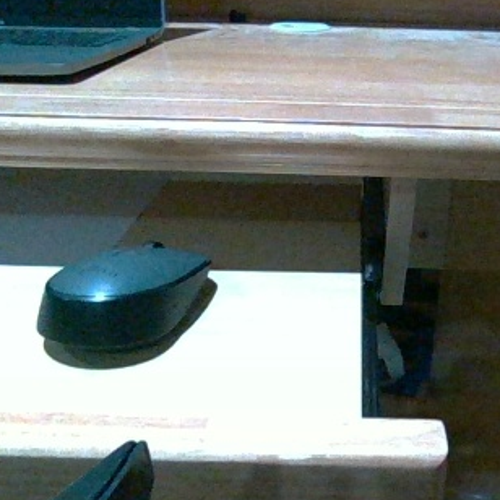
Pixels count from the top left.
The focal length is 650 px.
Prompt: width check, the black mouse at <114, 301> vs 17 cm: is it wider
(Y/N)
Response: N

